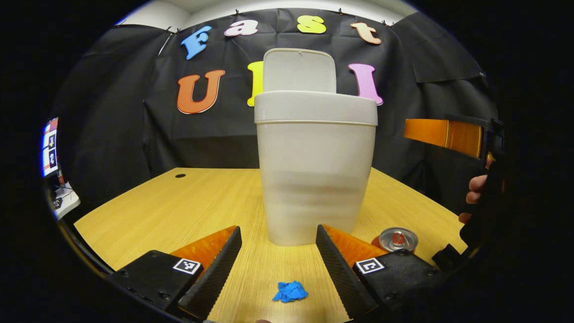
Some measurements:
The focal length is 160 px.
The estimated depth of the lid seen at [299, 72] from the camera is 12.8 inches.
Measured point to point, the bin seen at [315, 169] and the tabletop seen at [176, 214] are 14.6 inches apart.
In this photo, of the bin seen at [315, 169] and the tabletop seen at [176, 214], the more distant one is the tabletop.
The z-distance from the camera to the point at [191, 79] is 25.4 inches.
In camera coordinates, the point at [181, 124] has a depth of 26.7 inches.
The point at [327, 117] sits 7.2 inches from the camera.
